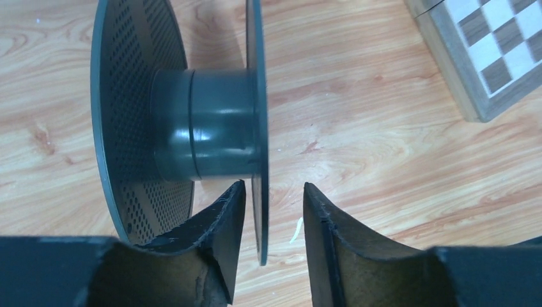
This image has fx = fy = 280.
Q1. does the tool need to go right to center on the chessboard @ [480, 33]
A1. Yes

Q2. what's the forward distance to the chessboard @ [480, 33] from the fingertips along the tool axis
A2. Approximately 209 mm

